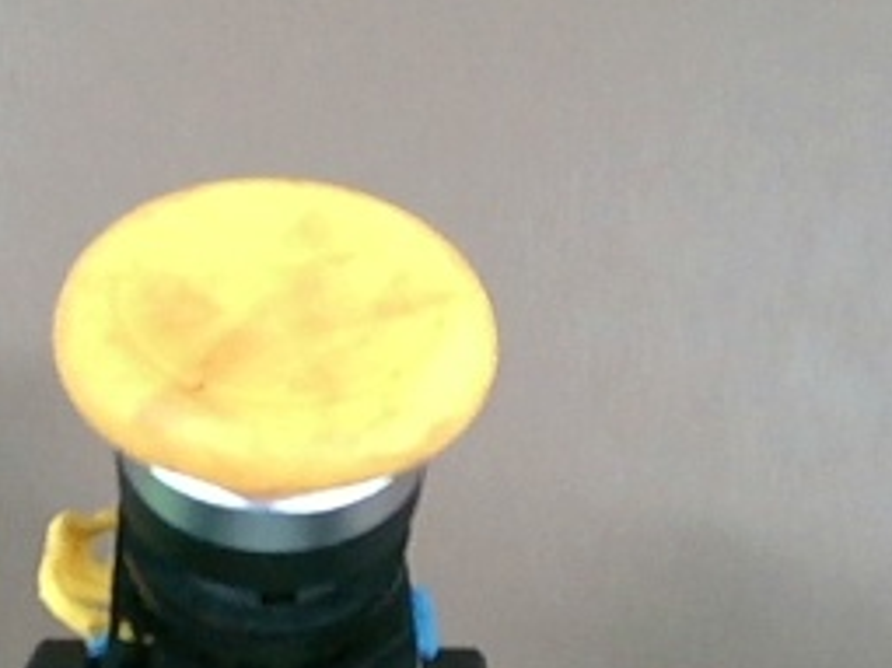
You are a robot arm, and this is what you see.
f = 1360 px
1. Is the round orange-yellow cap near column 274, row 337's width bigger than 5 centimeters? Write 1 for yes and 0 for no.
0
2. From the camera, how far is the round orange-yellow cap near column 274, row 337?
Depth: 11.4 centimeters.
